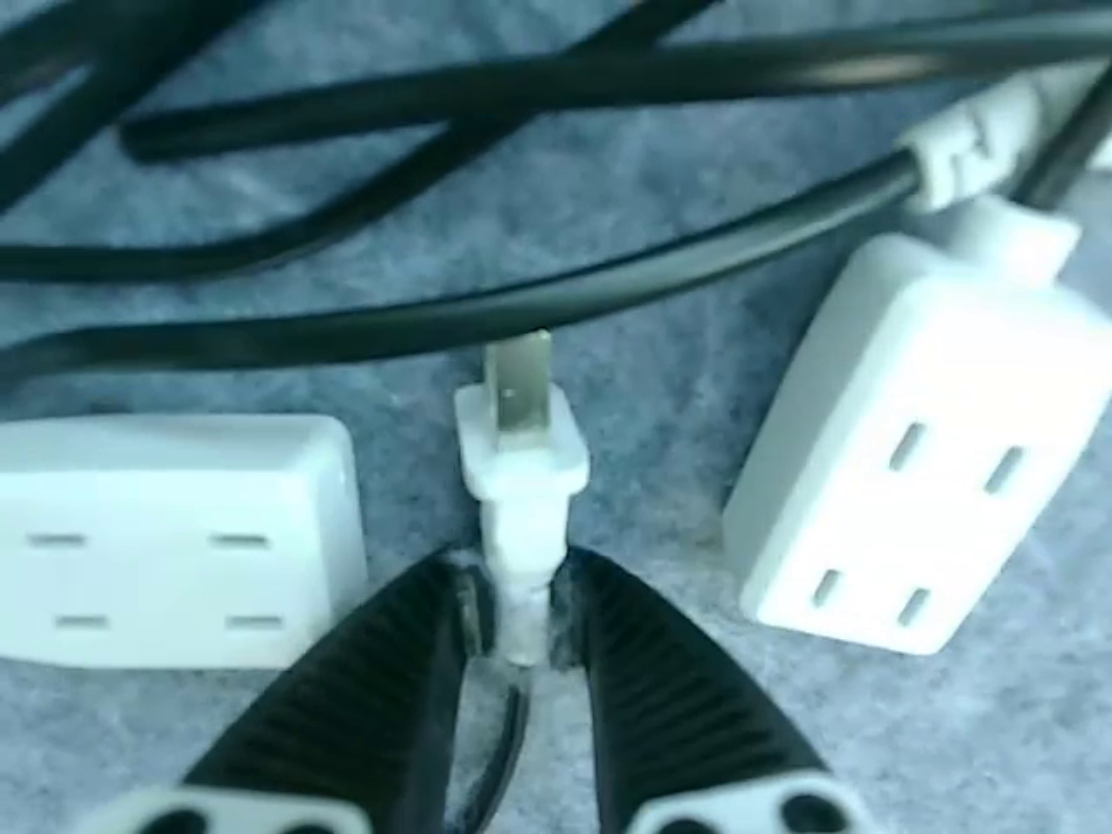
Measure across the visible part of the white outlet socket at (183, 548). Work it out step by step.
True size ≈ 3.6 cm
Endpoints: (183, 416), (183, 668)
Apparent size = 668 − 416 = 252 px
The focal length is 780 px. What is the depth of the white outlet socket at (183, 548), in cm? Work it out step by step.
Depth = focal length × true size / apparent size = 780 × 3.6 / 252 = 11.1 cm
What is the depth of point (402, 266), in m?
0.102
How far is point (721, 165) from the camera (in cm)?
9.6
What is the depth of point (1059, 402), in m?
0.091
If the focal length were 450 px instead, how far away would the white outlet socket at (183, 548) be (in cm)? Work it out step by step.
Depth = focal length × true size / apparent size = 450 × 3.6 / 252 = 6.4 cm
